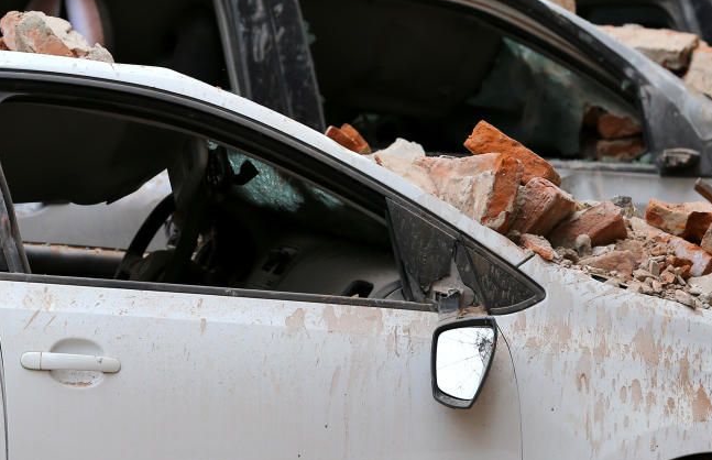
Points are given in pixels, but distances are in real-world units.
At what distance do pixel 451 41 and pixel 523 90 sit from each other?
0.33 metres

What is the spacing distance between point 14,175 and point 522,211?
155cm

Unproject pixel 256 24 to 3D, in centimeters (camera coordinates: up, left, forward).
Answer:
(68, 33, 1073)

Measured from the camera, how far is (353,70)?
12.3 meters

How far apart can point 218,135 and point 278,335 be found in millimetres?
634

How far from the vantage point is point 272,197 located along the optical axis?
8.84m

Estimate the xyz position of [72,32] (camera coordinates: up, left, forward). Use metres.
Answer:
(0.52, 0.74, 8.48)

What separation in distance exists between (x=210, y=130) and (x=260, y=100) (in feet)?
10.4

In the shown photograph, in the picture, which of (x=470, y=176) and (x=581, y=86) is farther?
(x=581, y=86)

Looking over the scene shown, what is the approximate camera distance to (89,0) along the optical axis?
10.8 meters

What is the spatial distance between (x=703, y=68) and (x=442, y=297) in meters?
4.84

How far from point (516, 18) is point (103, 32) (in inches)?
59.6

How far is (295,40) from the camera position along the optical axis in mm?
10790

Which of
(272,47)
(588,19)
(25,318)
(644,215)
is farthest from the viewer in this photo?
(588,19)

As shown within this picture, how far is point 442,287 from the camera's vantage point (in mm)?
7261

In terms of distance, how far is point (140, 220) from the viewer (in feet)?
33.4

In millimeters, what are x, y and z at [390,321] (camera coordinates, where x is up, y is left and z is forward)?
(-202, -75, 7116)

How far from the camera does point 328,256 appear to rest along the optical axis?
856 cm

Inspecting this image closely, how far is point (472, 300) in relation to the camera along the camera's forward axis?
7.24m

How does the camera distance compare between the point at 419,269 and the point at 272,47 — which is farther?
the point at 272,47

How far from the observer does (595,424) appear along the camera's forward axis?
23.7ft

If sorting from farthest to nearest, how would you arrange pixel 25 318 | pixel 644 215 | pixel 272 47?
pixel 272 47 > pixel 644 215 > pixel 25 318

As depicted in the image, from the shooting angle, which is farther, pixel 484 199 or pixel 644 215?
pixel 644 215
